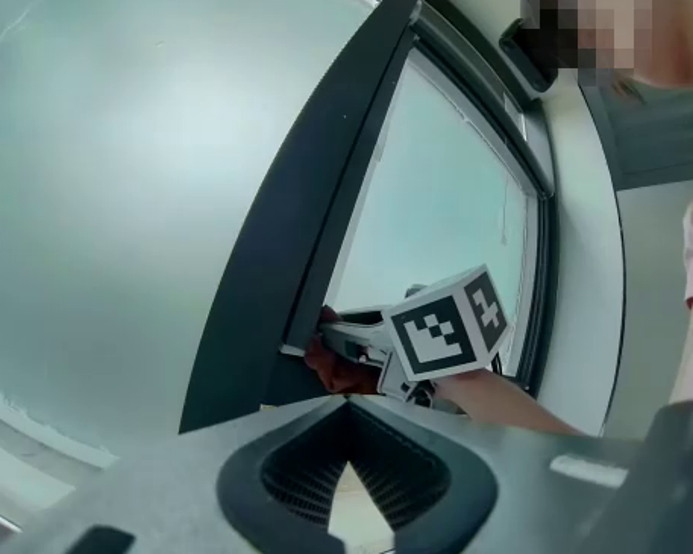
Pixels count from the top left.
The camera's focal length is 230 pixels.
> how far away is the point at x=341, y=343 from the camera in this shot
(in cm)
24.3 cm.
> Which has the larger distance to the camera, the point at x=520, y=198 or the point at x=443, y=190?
The point at x=520, y=198.
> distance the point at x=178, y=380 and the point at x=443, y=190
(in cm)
65.3 cm.
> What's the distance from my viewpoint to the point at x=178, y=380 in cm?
25.7 cm.
